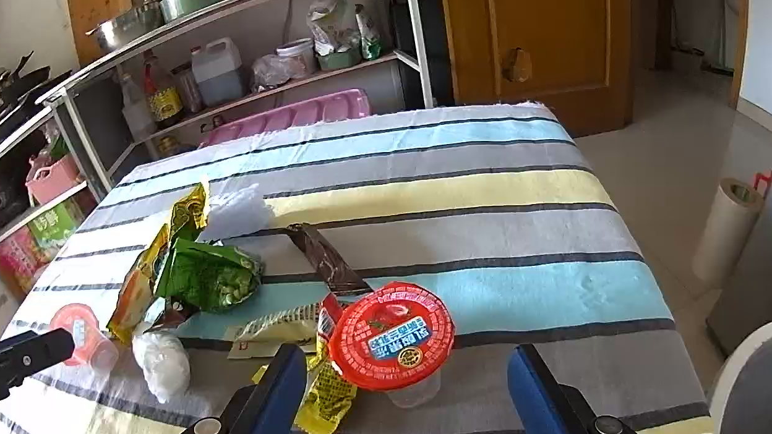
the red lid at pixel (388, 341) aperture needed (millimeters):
46
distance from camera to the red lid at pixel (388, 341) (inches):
5.4
